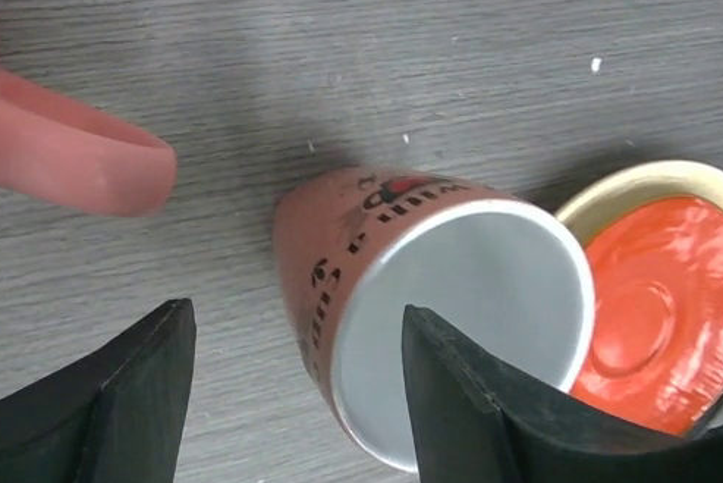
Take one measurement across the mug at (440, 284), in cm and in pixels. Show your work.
Physical size ~ 6.4 cm
Edges: (302, 358), (558, 221)
Size in pixels = sqrt((558 - 302)**2 + (358 - 221)**2) = 290 px
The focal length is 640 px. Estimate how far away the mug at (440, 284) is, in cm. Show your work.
Distance from the camera = focal length * physical size / size in pixels = 640 * 6.4 / 290 = 14.1 cm
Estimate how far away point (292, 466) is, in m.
0.247
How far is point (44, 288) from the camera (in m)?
0.196
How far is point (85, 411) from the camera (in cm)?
8.4
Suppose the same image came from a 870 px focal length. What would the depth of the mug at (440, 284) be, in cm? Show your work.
Distance from the camera = focal length * physical size / size in pixels = 870 * 6.4 / 290 = 19.2 cm
